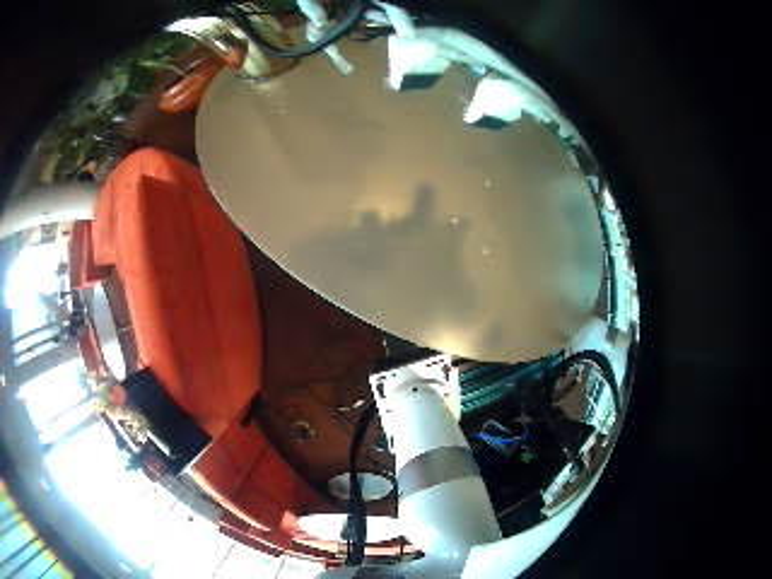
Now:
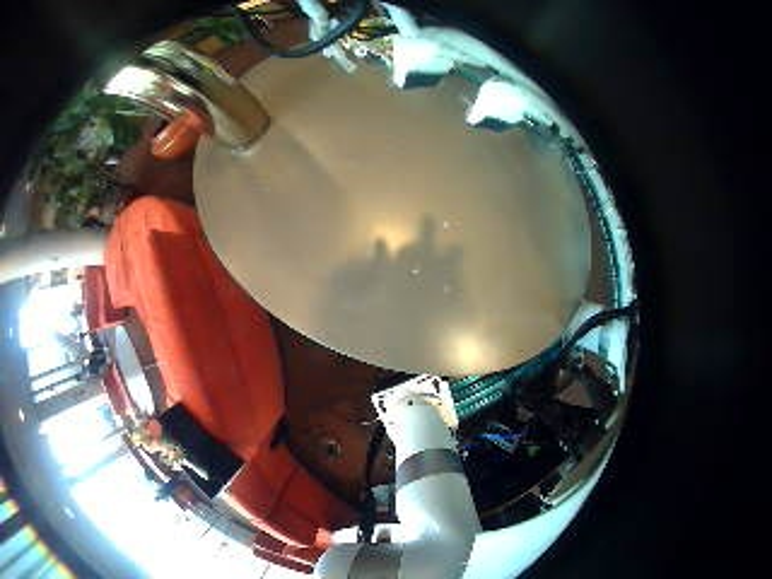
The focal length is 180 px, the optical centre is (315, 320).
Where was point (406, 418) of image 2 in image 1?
[409, 407]
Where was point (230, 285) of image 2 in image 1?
[217, 245]
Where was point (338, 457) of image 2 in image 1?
[311, 440]
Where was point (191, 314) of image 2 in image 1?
[170, 269]
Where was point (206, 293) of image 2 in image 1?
[189, 248]
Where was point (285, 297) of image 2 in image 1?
[285, 233]
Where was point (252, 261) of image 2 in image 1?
[248, 188]
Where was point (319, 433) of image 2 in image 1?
[293, 414]
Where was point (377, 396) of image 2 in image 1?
[376, 378]
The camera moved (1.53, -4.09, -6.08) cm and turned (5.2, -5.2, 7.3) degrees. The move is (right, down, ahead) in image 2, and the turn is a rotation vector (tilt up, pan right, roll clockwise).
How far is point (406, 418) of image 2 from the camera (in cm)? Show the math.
In image 1: (409, 407)
Lens distortion: too large to triangulate
Estimated depth ≈ 25.1 cm
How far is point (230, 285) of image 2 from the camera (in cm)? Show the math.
In image 1: (217, 245)
Lens distortion: too large to triangulate
Estimated depth ≈ 82.7 cm
